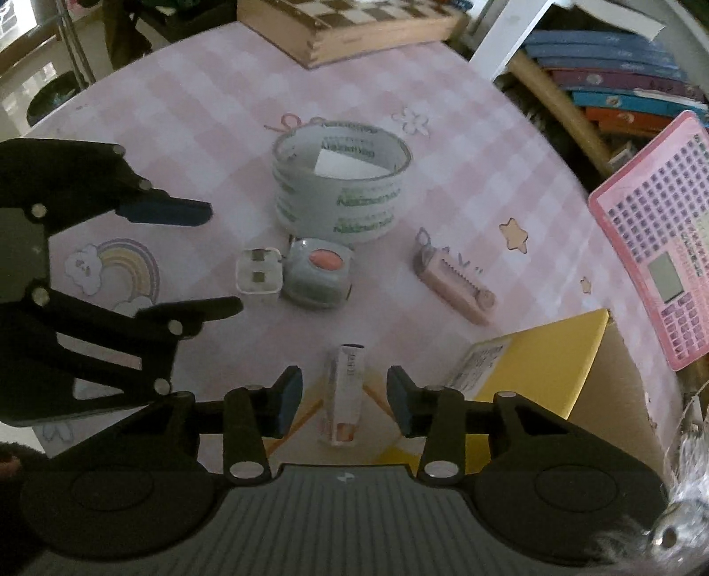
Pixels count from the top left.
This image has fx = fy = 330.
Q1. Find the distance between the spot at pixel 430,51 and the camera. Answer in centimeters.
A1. 33.1 centimeters.

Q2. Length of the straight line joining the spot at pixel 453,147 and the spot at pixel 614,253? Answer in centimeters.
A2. 26.1 centimeters.

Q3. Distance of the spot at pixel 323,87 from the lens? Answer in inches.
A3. 10.6 inches.

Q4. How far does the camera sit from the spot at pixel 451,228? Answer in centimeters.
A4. 25.5 centimeters.

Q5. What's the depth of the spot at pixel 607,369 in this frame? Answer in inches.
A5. 5.2 inches.

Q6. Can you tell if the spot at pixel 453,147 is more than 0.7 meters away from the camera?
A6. No.

